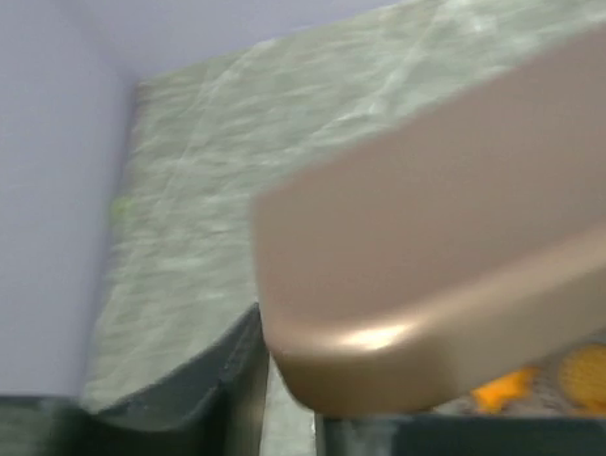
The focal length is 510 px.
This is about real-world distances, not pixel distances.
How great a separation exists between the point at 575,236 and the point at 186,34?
0.665 m

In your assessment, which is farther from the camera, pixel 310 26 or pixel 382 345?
pixel 310 26

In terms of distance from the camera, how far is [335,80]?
1.952 ft

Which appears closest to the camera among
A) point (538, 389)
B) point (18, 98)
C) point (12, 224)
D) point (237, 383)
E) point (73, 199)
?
point (237, 383)

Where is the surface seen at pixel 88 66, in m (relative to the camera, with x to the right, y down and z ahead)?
(-0.271, -0.203, 0.658)

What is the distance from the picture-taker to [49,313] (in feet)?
1.718

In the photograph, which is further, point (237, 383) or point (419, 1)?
point (419, 1)

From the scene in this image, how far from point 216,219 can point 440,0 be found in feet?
1.169

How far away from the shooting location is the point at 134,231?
60.2 centimetres

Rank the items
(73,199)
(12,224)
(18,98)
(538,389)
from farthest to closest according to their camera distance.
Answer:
(73,199) → (18,98) → (12,224) → (538,389)

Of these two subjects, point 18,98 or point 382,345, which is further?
point 18,98

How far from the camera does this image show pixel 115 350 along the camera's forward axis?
1.749 feet

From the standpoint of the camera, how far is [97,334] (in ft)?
1.815

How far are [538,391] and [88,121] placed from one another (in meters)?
0.571

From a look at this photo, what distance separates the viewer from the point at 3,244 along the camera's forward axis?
1.611ft

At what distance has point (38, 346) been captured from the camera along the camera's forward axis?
504 millimetres

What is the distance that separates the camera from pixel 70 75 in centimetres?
62.4

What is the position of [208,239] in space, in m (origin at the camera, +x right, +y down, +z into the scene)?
(-0.102, 0.012, 0.557)

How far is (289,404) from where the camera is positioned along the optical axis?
439 mm

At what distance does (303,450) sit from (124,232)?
0.602 metres

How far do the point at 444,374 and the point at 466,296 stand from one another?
0.049ft

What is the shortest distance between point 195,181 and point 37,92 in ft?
0.637

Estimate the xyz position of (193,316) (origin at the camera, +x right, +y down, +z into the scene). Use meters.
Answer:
(-0.112, 0.090, 0.518)
